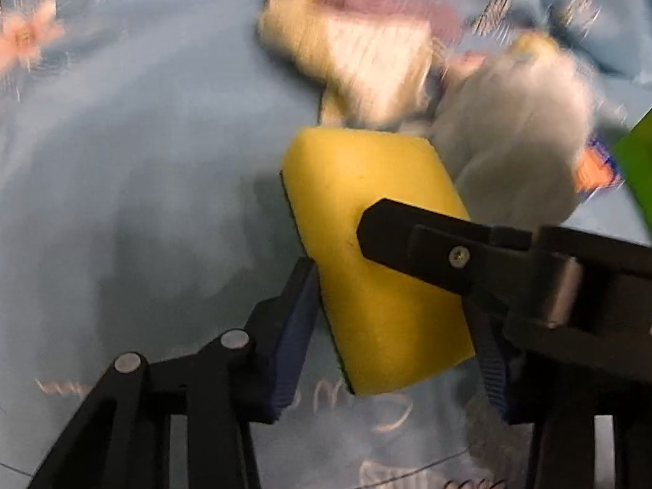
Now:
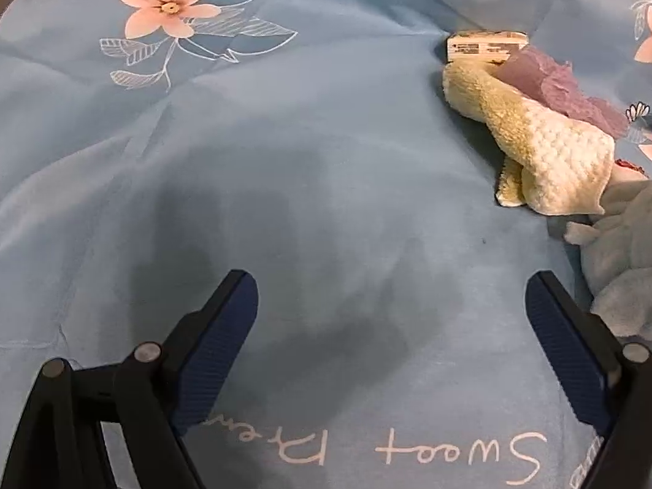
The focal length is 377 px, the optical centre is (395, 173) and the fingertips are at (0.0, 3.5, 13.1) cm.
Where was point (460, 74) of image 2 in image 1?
[271, 11]
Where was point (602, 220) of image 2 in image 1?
[443, 113]
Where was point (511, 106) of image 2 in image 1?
[308, 23]
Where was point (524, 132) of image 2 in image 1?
[322, 43]
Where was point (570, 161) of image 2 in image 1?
[378, 60]
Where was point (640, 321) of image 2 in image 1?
[501, 211]
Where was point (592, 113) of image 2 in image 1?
[406, 8]
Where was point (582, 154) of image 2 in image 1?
[391, 49]
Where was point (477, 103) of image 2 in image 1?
[281, 33]
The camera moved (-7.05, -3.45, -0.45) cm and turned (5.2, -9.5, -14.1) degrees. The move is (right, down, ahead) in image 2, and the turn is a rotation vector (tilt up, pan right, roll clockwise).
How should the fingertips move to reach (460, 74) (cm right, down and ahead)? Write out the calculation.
Match in image 1: (271, 11)
Lens distortion: too large to triangulate
Estimated depth: about 28.2 cm
Right of the camera: about 5.0 cm
Down from the camera: about -7.7 cm
Offset = (right, down, depth) - fingertips = (5.0, -7.7, 28.2) - (0.0, 3.5, 13.1) = (5.0, -11.2, 15.1) cm
Would the fingertips close on that exact spot? no
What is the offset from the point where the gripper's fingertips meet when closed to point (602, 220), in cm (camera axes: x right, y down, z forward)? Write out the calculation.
Match in image 1: (443, 113)
Lens distortion: too large to triangulate
Estimated depth: about 23.1 cm
Right of the camera: about 14.3 cm
Down from the camera: about 3.2 cm
Offset = (right, down, depth) - fingertips = (14.3, 3.2, 23.1) - (0.0, 3.5, 13.1) = (14.3, -0.3, 10.0) cm
Would the fingertips close on that exact spot? no
